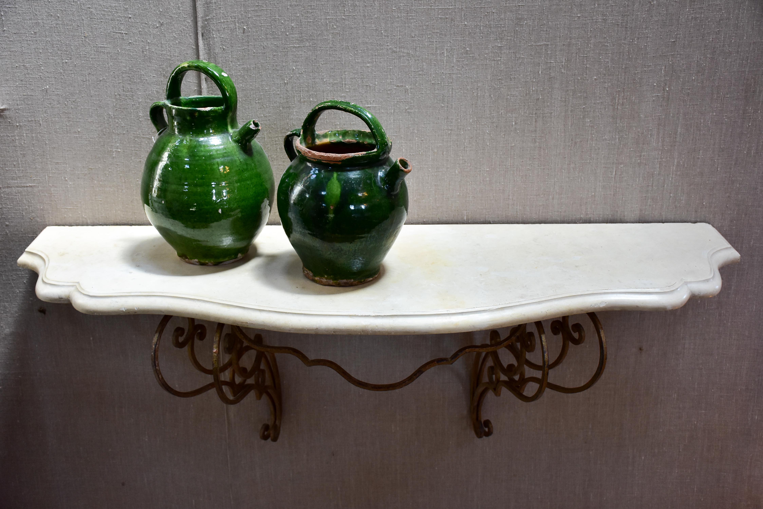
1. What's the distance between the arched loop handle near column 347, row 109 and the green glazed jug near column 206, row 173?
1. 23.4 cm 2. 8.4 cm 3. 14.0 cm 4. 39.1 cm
1. 23.4 cm
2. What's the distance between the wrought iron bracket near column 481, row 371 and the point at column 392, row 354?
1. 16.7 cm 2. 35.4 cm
1. 16.7 cm
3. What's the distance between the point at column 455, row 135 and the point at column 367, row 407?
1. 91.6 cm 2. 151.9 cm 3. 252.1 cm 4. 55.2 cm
4. 55.2 cm
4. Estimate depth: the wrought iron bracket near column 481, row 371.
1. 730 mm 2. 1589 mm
2. 1589 mm
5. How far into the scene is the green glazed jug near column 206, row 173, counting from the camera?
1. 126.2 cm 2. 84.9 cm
1. 126.2 cm
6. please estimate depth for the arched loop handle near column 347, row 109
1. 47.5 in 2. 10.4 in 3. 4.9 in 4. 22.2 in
1. 47.5 in
